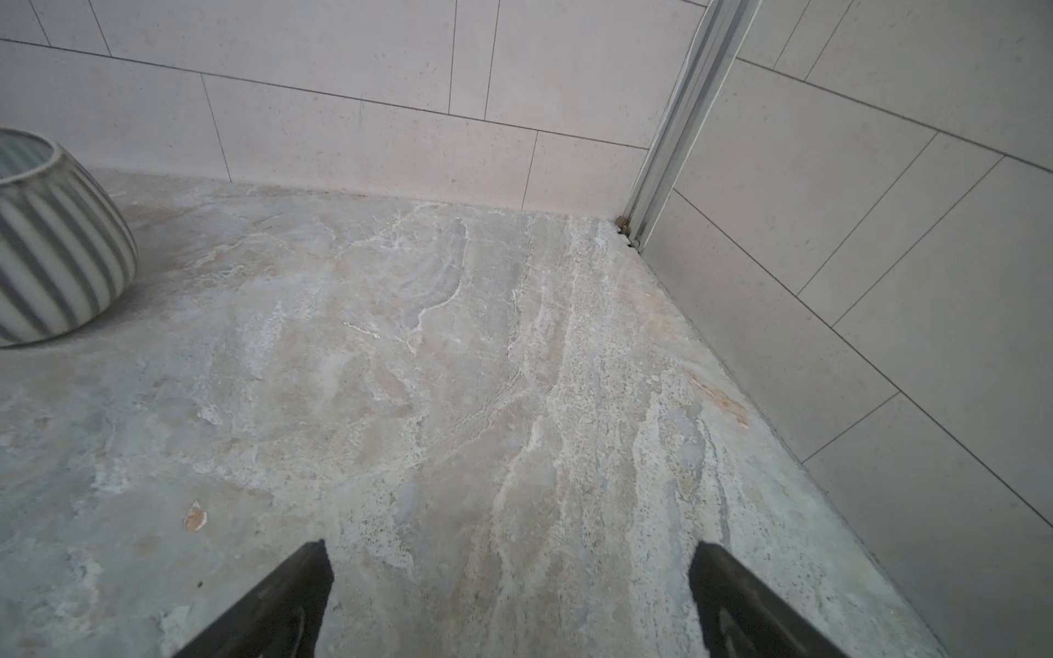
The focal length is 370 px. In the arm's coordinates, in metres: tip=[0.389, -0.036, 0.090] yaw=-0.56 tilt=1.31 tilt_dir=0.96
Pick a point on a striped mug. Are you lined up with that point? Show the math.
Striped mug: pixel (67, 243)
Spot straight below the gripper: (467, 649)
Offset right in the picture: about -0.207 m
Offset up in the picture: about 0.131 m
Picture right, in the arm's axes = (cos(yaw), sin(yaw)) = (cos(-0.56), sin(-0.56)) = (0.847, -0.531)
Picture up, in the arm's axes = (-sin(yaw), cos(yaw)) = (0.531, 0.847)
Move = offset right * picture right + offset up * picture up = -0.207 * (0.847, -0.531) + 0.131 * (0.531, 0.847) = (-0.106, 0.221) m
Target = tip + move = (0.389, -0.036) + (-0.106, 0.221) = (0.283, 0.185) m
Length of the move = sqrt((-0.106)^2 + 0.221^2) = 0.245 m
Lined up (within 0.02 m)? 0.245 >= 0.02, so no
